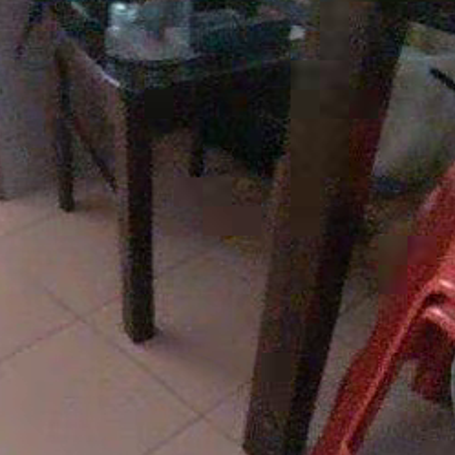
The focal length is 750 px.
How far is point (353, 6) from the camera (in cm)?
57.3
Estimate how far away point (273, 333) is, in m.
0.842
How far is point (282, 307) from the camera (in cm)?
81.2
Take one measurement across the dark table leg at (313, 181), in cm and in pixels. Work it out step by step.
Real size ~ 8.3 cm
Endpoints: (280, 176), (367, 190)
Size in pixels = sqrt((367 - 280)**2 + (190 - 176)**2) = 88 px
